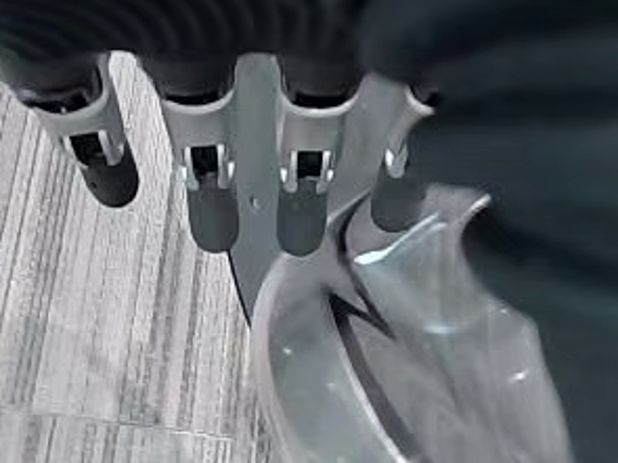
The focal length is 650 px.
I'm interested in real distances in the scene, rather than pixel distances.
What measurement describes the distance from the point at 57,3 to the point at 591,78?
0.186 feet

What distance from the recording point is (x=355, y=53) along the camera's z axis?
0.254 ft

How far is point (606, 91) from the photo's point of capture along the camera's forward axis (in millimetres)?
53

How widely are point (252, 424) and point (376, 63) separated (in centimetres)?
59.5

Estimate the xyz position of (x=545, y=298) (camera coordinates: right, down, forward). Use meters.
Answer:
(0.023, 0.007, 0.065)

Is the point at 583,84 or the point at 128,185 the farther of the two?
the point at 128,185

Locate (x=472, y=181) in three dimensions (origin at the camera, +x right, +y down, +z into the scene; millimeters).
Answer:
(16, -5, 68)

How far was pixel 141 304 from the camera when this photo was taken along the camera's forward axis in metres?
0.62

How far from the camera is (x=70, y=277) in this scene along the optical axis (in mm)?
601

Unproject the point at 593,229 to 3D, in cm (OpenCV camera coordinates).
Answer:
(2.4, 0.0, 5.9)

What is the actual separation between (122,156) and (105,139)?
1.3cm

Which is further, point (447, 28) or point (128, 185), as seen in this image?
point (128, 185)

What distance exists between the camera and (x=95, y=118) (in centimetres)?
14.0

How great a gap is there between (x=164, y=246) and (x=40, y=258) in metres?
0.12

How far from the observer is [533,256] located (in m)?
0.07

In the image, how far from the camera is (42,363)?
56.2cm

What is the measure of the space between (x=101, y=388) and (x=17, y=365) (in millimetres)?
75

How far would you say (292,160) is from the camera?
0.18m

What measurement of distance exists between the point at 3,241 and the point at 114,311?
117 mm

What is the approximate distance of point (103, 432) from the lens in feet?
1.84
